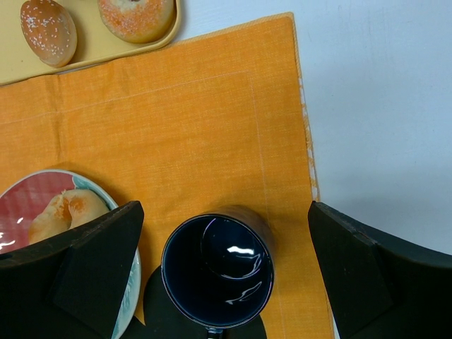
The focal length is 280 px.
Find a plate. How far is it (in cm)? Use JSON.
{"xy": [25, 199], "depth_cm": 32.9}
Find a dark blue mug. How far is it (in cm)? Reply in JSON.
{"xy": [219, 268], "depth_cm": 28.7}
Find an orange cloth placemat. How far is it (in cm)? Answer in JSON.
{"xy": [187, 128], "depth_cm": 30.1}
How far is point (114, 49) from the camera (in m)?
0.322
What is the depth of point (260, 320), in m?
0.283
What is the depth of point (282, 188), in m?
0.278
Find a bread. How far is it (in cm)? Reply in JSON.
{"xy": [138, 21], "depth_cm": 28.3}
